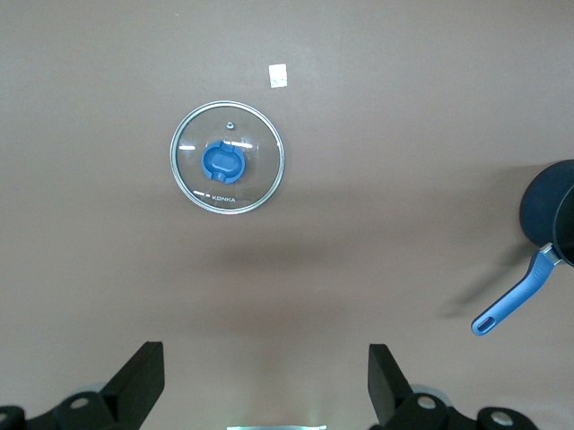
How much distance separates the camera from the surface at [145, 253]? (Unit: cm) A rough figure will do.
57 centimetres
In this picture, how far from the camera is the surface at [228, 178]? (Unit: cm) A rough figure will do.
50 centimetres
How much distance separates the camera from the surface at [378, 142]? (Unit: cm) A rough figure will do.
53 centimetres
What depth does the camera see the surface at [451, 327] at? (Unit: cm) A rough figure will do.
63 centimetres
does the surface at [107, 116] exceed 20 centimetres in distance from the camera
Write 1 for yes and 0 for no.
1
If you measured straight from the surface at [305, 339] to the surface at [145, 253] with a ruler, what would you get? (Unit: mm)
317 millimetres
